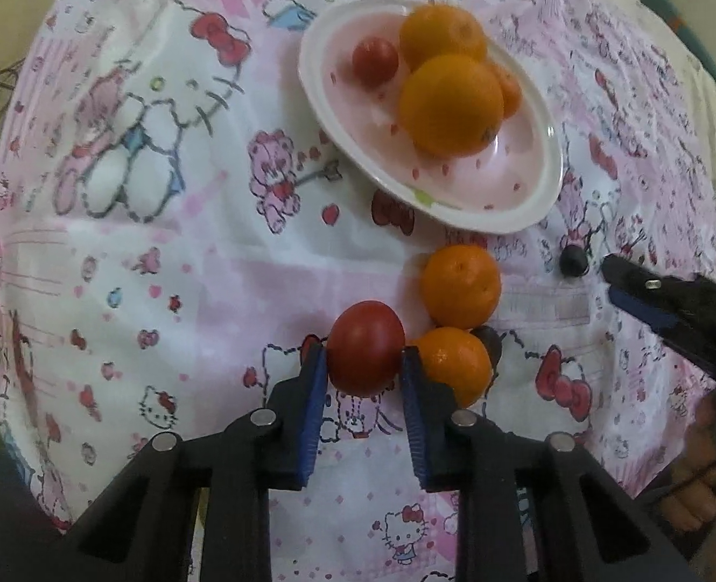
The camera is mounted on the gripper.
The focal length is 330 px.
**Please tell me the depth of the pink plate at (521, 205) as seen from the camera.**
~186 mm

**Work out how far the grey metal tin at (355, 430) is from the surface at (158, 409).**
not found

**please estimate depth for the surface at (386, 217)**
~171 mm

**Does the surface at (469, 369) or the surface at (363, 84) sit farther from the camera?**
the surface at (363, 84)

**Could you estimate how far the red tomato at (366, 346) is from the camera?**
~123 mm

